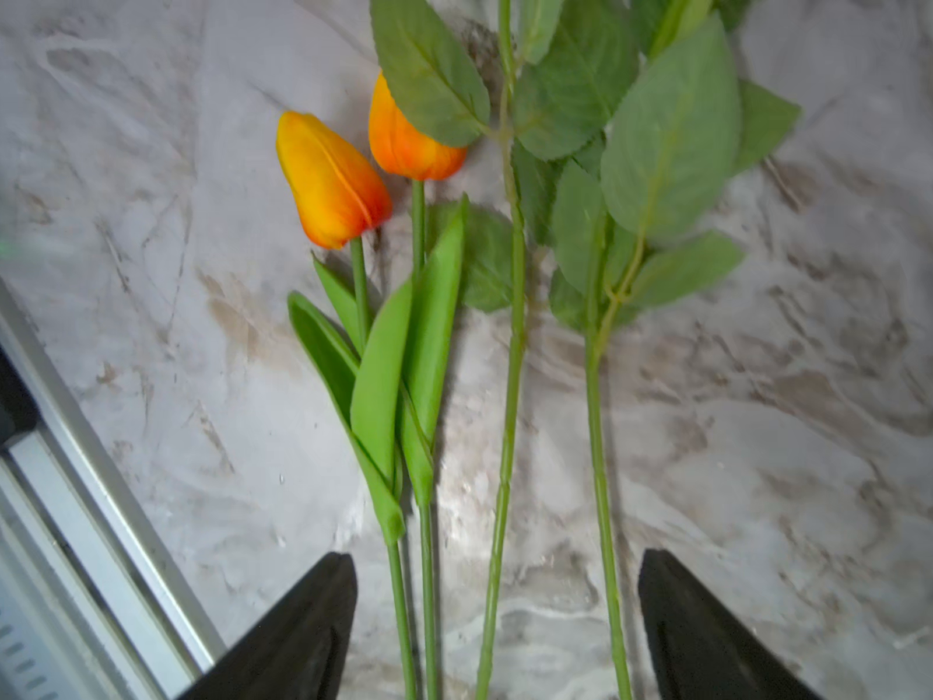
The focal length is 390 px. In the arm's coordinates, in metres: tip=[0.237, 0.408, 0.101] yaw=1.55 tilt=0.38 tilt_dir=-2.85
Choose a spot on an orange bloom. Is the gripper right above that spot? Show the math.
Orange bloom: pixel (342, 198)
Spot straight below the gripper: (524, 449)
Error right in the picture ≈ -0.063 m
Error up in the picture ≈ 0.096 m
Picture right, in the arm's axes = (cos(yaw), sin(yaw)) = (cos(1.55), sin(1.55)) = (0.021, 1.000)
Picture up, in the arm's axes = (-sin(yaw), cos(yaw)) = (-1.000, 0.021)
Move = error right · picture right + error up · picture up = -0.063 · (0.021, 1.000) + 0.096 · (-1.000, 0.021) = (-0.097, -0.061) m
Target = tip + move = (0.237, 0.408) + (-0.097, -0.061) = (0.140, 0.347) m
Distance to move = √((-0.097)² + (-0.061)²) = 0.115 m
Lined up (within 0.02 m)? 0.115 ≥ 0.02, so no
